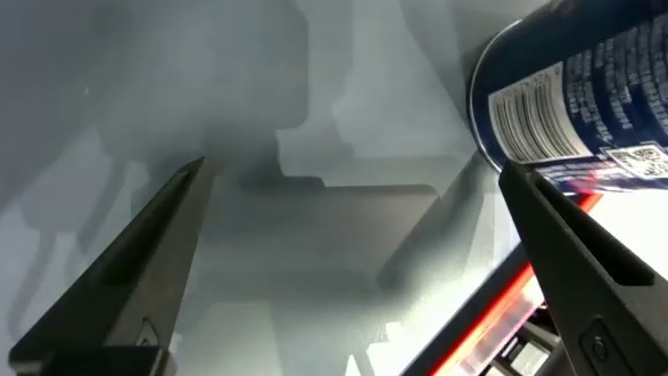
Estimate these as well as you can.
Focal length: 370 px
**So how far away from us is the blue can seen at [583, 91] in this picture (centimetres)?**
About 9.5 cm.

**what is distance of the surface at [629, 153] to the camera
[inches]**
About 3.6 in.

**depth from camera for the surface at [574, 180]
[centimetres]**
About 11.6 cm.

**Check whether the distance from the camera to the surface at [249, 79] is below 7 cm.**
No.

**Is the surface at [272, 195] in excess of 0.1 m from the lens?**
Yes.

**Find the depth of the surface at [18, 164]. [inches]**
About 5.1 in.

